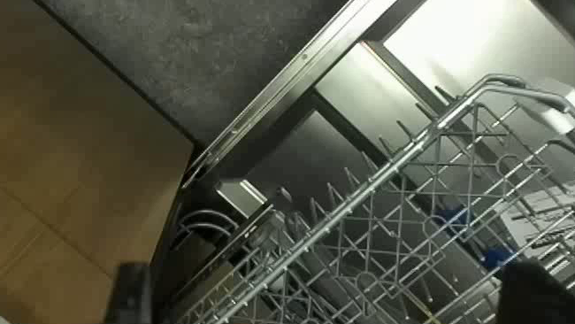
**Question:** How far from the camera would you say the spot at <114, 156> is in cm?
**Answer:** roughly 86.7 cm

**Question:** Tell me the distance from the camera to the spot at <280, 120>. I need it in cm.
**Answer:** roughly 106.2 cm

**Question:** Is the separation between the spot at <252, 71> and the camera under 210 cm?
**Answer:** yes

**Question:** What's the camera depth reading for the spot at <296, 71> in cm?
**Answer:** roughly 104.2 cm

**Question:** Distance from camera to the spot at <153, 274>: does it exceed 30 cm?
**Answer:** yes

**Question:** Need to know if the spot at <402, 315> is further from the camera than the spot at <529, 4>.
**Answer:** no

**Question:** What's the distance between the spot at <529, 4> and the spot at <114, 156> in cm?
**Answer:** roughly 64.2 cm

